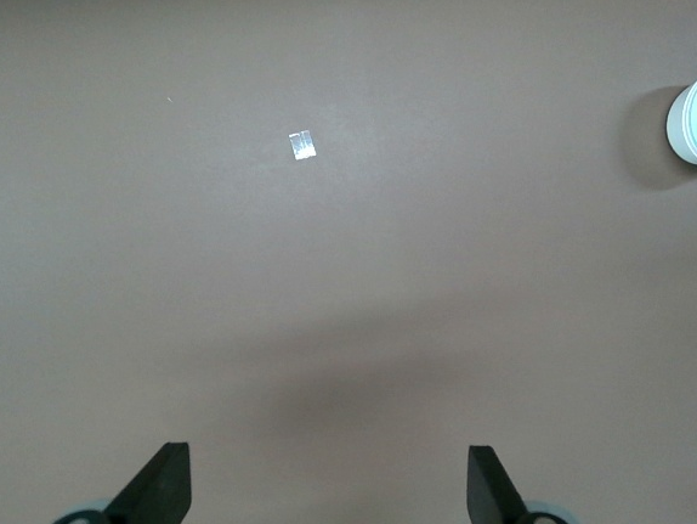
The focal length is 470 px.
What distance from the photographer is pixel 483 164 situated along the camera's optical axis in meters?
0.565

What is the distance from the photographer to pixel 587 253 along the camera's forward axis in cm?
57.4

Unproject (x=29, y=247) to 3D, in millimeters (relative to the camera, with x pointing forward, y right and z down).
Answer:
(565, -378, -17)

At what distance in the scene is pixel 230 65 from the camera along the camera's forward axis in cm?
55.2

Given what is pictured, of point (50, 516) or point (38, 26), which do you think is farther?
point (50, 516)

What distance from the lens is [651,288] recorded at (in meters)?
0.578

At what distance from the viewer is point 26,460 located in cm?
58.4

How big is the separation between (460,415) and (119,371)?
0.427 meters

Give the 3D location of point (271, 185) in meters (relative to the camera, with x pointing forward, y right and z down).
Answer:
(0.563, -0.091, -0.090)

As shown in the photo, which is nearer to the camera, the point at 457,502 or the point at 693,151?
the point at 693,151

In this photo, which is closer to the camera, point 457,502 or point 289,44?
point 289,44

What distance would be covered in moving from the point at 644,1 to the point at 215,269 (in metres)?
0.600

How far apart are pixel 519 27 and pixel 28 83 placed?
57.2 cm

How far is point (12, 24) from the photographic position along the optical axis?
54.6cm

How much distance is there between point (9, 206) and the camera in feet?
1.839

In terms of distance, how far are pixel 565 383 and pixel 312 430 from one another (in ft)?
1.069

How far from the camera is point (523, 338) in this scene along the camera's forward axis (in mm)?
580

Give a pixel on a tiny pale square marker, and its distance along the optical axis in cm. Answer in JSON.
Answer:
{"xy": [301, 145], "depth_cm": 56.0}
